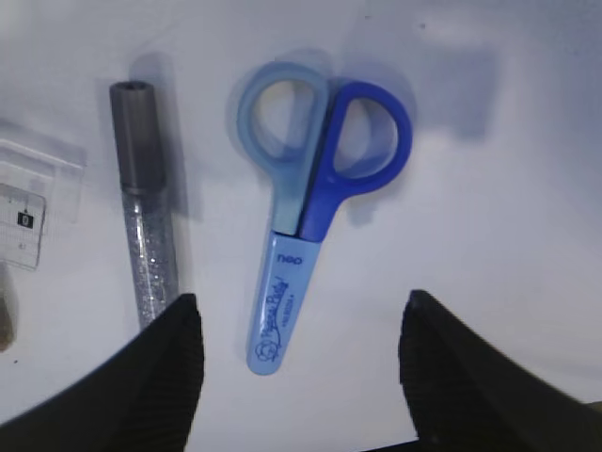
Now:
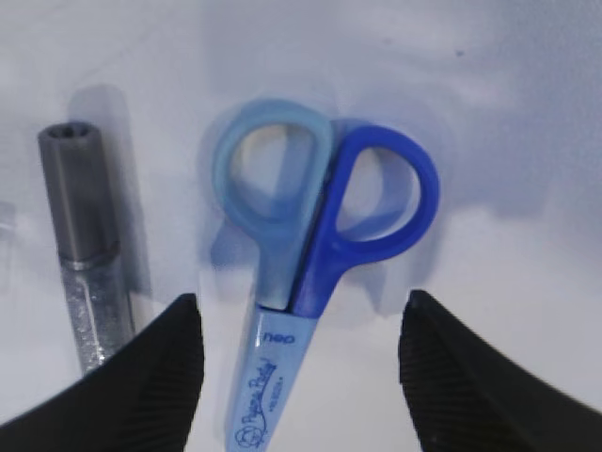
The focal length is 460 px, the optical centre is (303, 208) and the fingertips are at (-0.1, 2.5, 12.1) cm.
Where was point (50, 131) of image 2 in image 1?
[117, 85]
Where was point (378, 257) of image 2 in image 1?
[367, 189]
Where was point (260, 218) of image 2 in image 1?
[274, 159]
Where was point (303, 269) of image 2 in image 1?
[308, 201]
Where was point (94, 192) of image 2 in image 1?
[148, 134]
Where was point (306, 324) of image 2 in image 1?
[311, 247]
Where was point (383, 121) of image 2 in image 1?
[368, 78]
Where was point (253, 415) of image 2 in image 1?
[270, 330]
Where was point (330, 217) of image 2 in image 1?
[328, 159]
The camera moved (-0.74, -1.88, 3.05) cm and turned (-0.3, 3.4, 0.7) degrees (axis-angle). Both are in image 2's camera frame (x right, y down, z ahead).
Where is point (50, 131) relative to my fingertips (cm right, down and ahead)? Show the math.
Match in image 1: (117, 85)
Lens distortion: small
Corrected for the turn = (117, 85) rotated by (0.3, -3.4, -0.7) degrees = (83, 82)
Shift in y = 82 − 131 = -49 px
Pixels from centre = 82 − 208 = -126 px
Depth = (focal length × move down − pixels from centre × move ahead) / shift = (460 × (-1.88) − (-126) × 3.05) / (-49) = (-864.8 − (-384.3)) / (-49) = -480.5 / (-49) = 9.8 cm
Right of the camera = (x − centre x) × depth / focal length = (50 − 303) × 9.8 / 460 = -5.4 cm
Down from the camera = (y − centre y) × depth / focal length = (131 − 208) × 9.8 / 460 = -1.6 cm
Offset = (right, down, depth) − fingertips = (-5.4, -1.6, 9.8) − (-0.1, 2.5, 12.1) = (-5.3, -4.1, -2.3) cm
Between the fingers? no
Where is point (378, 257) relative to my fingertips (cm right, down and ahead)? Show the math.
Match in image 1: (367, 189)
Lens distortion: small
Corrected for the turn = (367, 189) rotated by (0.3, -3.4, -0.7) degrees = (339, 186)
Shift in y = 186 − 257 = -71 px
Pixels from centre = 186 − 208 = -22 px
Depth = (focal length × move down − pixels from centre × move ahead) / shift = (460 × (-1.88) − (-22) × 3.05) / (-71) = (-864.8 − (-67.1)) / (-71) = -797.7 / (-71) = 11.2 cm
Right of the camera = (x − centre x) × depth / focal length = (378 − 303) × 11.2 / 460 = 1.8 cm
Down from the camera = (y − centre y) × depth / focal length = (257 − 208) × 11.2 / 460 = 1.2 cm
Offset = (right, down, depth) − fingertips = (1.8, 1.2, 11.2) − (-0.1, 2.5, 12.1) = (1.9, -1.3, -0.9) cm
Between the fingers? maybe
